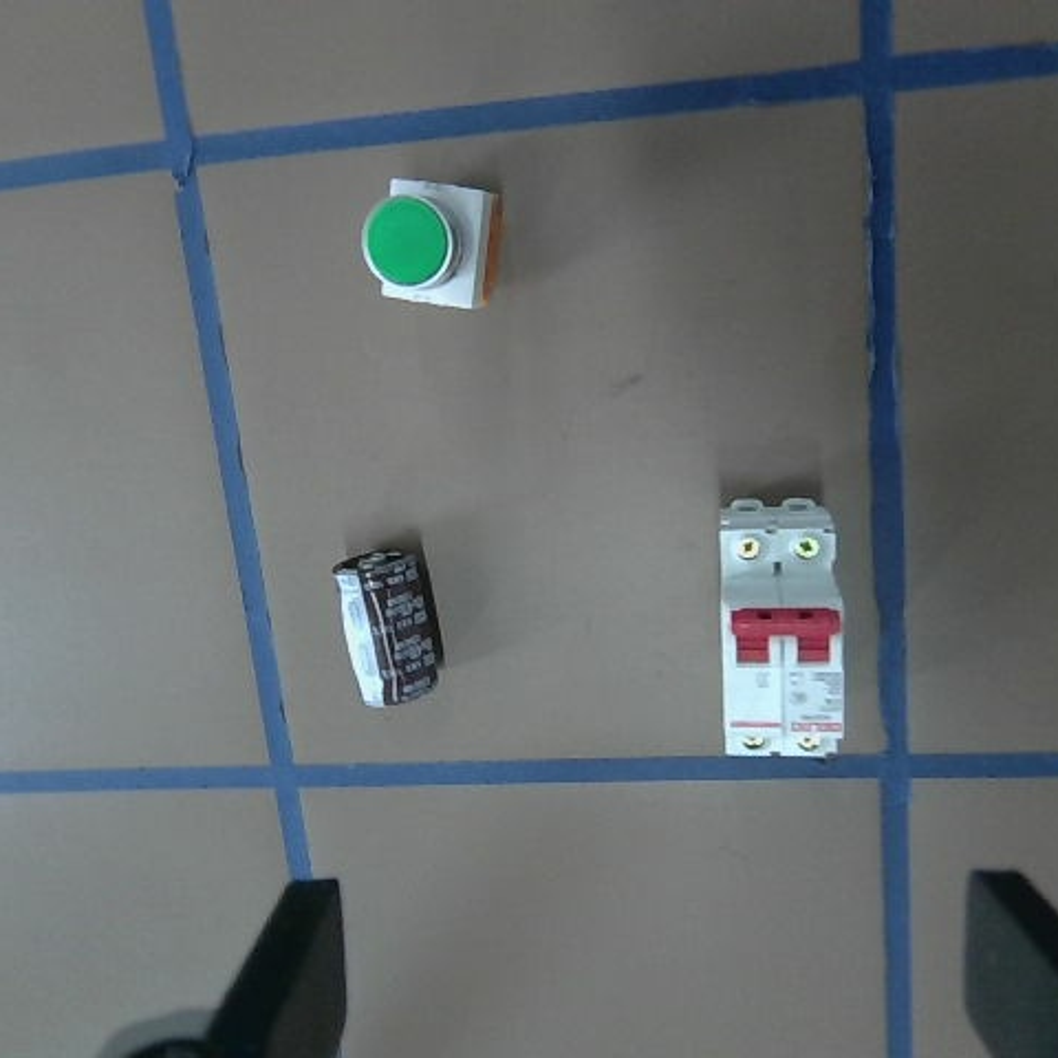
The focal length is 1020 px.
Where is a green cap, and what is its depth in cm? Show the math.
Location: (406, 230)
Edges: (364, 241), (452, 241)
Apparent span = 452 - 364 = 88 px
Actual span: about 2.6 cm
Distance = focal length * actual span / apparent span = 1020 * 2.6 / 88 = 30.1 cm
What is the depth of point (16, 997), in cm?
46.5
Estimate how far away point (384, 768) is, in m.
0.41
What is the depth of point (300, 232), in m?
0.36
